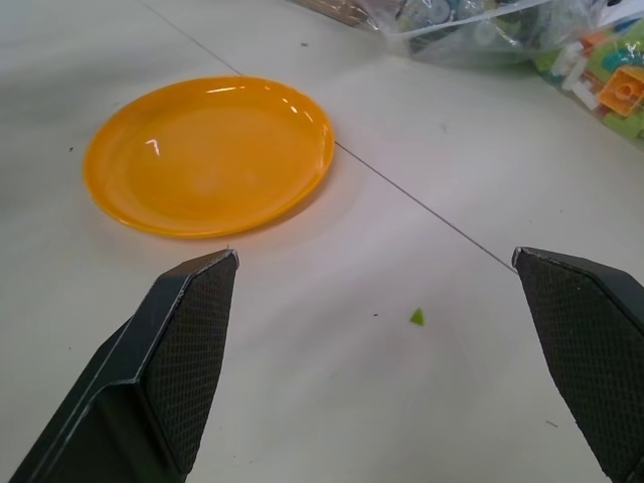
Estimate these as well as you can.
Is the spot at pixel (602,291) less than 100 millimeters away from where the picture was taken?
yes
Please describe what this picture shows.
The picture shows an orange plate on a white surface between two dark gripper fingers, with clear plastic bags of colourful items in the background.
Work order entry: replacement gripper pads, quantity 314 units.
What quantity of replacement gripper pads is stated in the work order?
The work order states a quantity of 314 units.
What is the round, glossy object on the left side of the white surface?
It is a plate.
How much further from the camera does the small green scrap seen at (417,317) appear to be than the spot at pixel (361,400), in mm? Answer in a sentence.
The offset in depth of the small green scrap seen at (417,317) relative to the spot at pixel (361,400) is 35 millimeters.
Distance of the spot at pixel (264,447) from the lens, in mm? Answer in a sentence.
Along the camera's viewing axis, the spot at pixel (264,447) is 189 millimeters out.
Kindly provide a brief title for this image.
Orange Plate Before a Robotic Gripper
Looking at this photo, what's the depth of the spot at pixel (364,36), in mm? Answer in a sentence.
The spot at pixel (364,36) appears at a camera distance of 501 millimeters.
